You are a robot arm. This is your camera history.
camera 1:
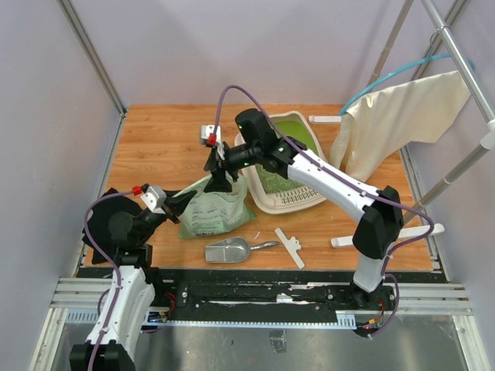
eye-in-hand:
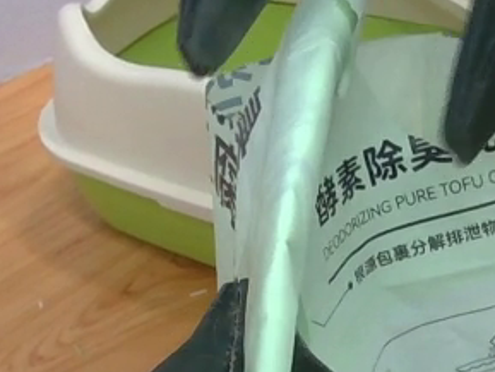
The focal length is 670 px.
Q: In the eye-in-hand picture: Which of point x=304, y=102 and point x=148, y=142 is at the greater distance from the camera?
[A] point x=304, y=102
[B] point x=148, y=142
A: B
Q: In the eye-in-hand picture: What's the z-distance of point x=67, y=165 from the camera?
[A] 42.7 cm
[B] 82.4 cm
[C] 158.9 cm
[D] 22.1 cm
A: A
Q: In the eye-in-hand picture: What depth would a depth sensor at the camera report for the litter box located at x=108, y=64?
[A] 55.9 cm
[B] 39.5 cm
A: B
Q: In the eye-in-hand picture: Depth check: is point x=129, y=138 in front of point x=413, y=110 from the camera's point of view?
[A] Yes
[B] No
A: B
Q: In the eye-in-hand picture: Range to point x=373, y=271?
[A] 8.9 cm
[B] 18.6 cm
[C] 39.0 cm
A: B
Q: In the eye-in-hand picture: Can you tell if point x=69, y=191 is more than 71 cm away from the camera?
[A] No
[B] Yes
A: A
